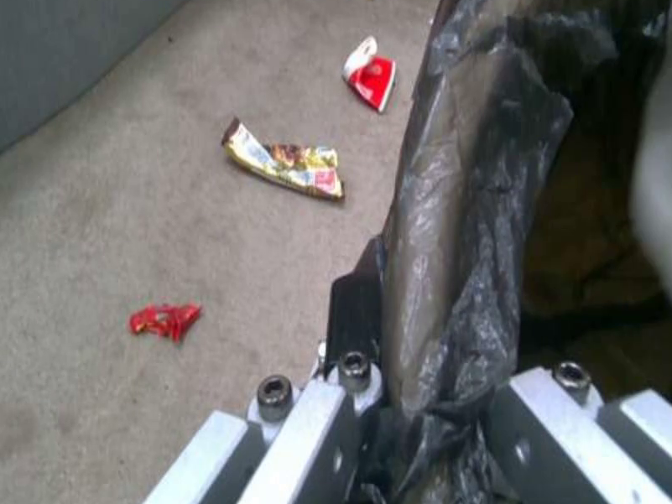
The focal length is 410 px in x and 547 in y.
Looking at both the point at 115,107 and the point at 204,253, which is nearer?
the point at 204,253

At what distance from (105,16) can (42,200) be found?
0.274 m

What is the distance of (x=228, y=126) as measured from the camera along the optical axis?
2.340 ft

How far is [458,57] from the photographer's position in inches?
4.99

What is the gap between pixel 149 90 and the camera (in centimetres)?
72.1

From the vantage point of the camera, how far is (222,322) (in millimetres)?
500

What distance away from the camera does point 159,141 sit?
656 millimetres

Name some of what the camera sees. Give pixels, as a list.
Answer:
- dark liner (461,233)

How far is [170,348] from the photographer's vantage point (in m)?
0.470

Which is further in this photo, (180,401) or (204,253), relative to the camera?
(204,253)

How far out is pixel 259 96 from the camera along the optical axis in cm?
77.4

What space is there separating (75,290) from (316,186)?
1.079 ft

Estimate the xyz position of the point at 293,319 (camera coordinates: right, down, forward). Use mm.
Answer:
(-53, 64, 516)

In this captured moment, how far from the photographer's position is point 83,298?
47.7cm

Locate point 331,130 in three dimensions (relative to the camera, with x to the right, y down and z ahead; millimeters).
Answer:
(-8, -165, 756)

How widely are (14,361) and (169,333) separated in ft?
0.470

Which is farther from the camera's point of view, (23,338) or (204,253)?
(204,253)

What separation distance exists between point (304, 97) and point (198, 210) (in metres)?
0.306
